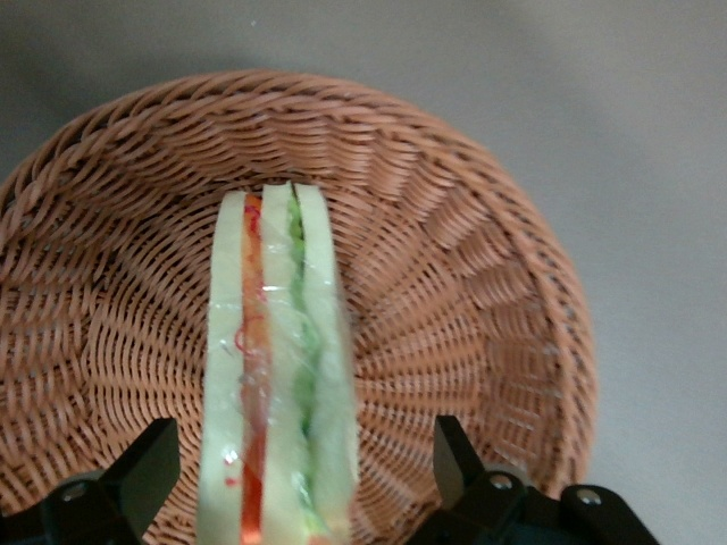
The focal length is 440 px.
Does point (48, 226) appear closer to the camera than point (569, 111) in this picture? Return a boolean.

true

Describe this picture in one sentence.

A wrapped sandwich with white bread and red and green fillings lies in a round brown wicker basket on a grey surface, with two black gripper fingers at the bottom edge.

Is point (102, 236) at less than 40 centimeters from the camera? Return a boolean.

true

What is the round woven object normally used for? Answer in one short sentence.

It is normally used for holding or carrying things such as food.

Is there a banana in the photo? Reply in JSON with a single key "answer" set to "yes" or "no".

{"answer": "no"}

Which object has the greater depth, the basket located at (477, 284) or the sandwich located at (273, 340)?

the basket

